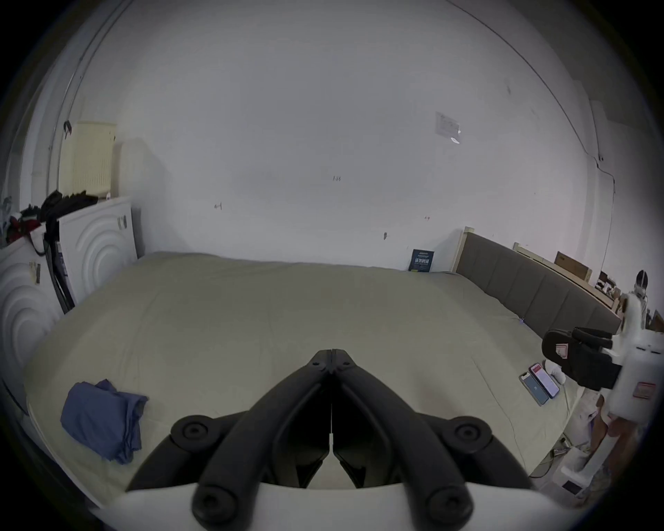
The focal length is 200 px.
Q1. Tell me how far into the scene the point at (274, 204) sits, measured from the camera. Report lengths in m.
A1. 0.987 metres

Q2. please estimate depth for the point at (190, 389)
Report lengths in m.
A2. 0.291 metres

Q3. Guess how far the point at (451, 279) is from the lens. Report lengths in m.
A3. 1.072 metres

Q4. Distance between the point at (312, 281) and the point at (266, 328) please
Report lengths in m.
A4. 0.365 metres

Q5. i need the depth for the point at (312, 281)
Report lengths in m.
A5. 0.863 metres

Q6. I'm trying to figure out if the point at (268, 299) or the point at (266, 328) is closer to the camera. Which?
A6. the point at (266, 328)

